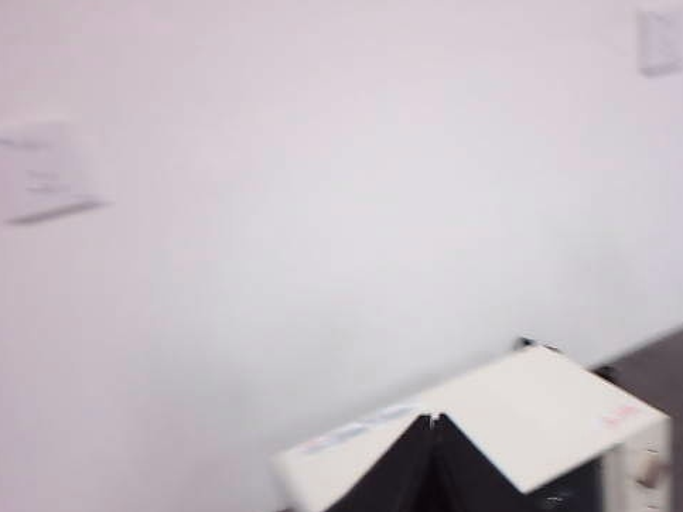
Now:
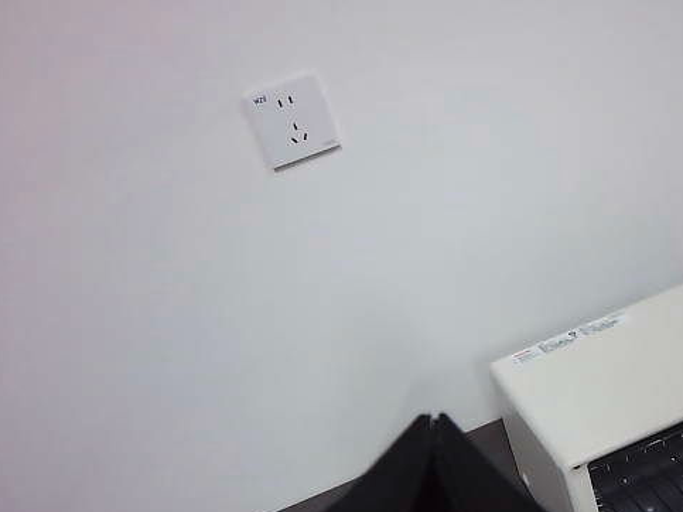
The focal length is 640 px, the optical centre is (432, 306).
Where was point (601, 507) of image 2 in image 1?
out of view
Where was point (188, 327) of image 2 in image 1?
out of view
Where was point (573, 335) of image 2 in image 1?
[364, 425]
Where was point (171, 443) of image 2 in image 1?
out of view
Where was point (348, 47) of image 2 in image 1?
[116, 93]
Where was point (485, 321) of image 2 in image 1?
[271, 403]
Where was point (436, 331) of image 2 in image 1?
[212, 415]
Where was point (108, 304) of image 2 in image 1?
out of view
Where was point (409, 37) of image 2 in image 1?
[192, 92]
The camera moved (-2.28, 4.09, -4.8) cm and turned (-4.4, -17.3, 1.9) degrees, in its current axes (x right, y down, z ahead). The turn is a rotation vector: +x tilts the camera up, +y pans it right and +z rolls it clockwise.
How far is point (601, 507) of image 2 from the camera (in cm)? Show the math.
Match in image 1: out of view, so can't triangulate
Estimated depth ≈ 72.3 cm
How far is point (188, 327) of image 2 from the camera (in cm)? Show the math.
Match in image 1: out of view, so can't triangulate
Estimated depth ≈ 81.8 cm
